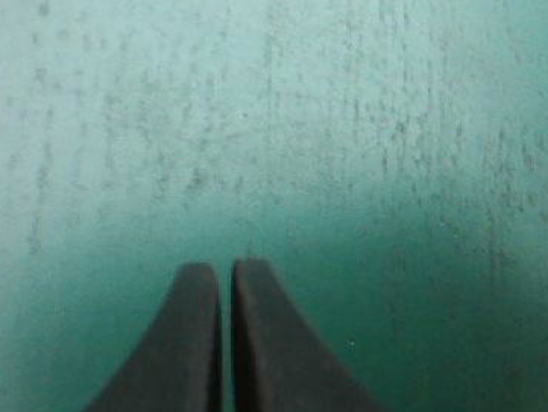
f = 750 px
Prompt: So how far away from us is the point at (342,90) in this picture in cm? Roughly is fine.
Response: 31 centimetres, roughly.

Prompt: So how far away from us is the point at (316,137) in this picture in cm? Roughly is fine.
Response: 30 centimetres, roughly.

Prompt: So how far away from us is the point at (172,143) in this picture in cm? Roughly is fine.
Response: 26 centimetres, roughly.

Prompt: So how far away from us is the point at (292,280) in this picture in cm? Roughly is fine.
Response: 29 centimetres, roughly.

